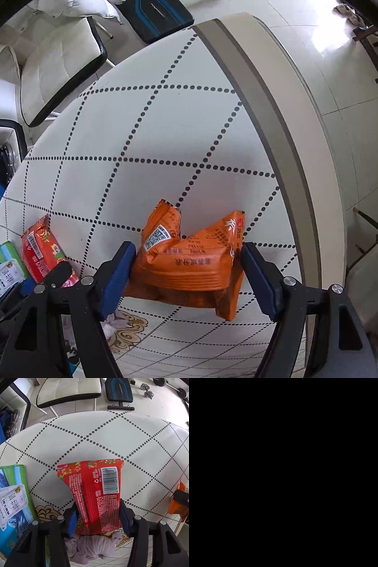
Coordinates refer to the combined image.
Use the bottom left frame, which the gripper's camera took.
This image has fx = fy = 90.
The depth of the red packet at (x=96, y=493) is 0.09 m.
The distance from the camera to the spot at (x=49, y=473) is 0.11 m.
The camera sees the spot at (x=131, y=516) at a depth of 0.07 m.
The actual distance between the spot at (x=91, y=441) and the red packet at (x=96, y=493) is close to 0.06 m.
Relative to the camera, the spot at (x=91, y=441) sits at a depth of 0.11 m.
